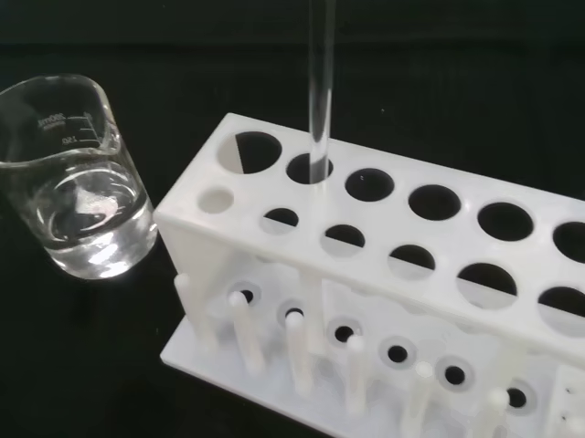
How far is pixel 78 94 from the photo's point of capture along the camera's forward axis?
0.297 m

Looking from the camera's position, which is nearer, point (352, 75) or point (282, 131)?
point (282, 131)

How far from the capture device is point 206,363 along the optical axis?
28.5 cm

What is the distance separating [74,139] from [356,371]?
20.7cm

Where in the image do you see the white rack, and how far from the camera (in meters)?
[385, 273], 0.213 meters

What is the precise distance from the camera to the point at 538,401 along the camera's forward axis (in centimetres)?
26.0

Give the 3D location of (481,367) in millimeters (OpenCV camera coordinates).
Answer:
(90, 72, 273)

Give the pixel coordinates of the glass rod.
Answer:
(320,92)

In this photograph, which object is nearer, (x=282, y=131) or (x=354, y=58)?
(x=282, y=131)

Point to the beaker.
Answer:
(79, 182)

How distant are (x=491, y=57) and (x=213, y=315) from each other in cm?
28.9

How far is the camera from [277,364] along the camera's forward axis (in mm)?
281

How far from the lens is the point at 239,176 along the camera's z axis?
0.821 feet

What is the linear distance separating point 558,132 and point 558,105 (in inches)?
1.08

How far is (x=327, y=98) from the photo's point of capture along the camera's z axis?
0.206 m

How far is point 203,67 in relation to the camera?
1.465ft

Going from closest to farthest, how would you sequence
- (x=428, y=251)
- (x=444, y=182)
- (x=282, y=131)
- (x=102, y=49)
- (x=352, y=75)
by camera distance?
(x=428, y=251) → (x=444, y=182) → (x=282, y=131) → (x=352, y=75) → (x=102, y=49)

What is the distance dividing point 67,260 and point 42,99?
0.290 ft

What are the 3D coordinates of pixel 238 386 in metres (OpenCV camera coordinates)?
(-0.028, 0.083, 0.277)

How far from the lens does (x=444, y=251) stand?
0.712 feet
